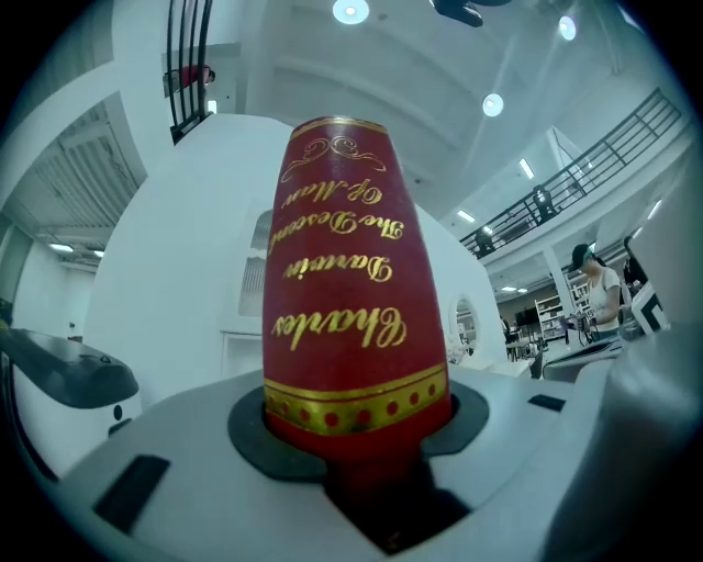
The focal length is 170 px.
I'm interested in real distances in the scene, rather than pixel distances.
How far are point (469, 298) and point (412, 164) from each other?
406.3cm

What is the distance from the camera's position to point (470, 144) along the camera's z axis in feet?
9.42

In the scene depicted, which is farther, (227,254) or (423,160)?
(423,160)

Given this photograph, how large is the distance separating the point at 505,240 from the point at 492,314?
339.5 centimetres

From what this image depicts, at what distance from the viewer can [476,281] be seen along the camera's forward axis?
6.159 ft

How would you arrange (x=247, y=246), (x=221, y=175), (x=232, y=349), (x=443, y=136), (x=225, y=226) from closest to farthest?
(x=232, y=349), (x=247, y=246), (x=225, y=226), (x=221, y=175), (x=443, y=136)

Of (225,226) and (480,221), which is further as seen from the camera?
(480,221)

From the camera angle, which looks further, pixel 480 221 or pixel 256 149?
pixel 480 221

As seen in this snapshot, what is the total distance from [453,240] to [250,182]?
7.606ft

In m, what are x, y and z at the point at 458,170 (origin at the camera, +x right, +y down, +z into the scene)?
(2.833, -2.931, 3.560)

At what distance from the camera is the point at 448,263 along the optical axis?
1707mm

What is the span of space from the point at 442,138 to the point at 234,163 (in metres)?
4.46

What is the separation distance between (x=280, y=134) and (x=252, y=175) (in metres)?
0.90

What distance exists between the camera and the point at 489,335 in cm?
155.1

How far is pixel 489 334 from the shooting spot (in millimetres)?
1555

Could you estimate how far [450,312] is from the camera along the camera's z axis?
136.5 centimetres

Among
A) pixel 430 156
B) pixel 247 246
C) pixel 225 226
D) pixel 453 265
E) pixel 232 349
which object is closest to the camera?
pixel 232 349

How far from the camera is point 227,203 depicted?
836mm

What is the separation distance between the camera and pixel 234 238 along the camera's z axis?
30.32 inches

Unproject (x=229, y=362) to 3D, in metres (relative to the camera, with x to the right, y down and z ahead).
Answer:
(-0.461, 0.312, 0.491)

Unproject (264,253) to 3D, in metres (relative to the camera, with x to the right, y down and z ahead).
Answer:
(-0.381, -0.111, 0.653)

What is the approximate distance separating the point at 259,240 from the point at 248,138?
57.13 inches

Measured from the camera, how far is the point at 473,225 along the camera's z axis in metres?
4.57
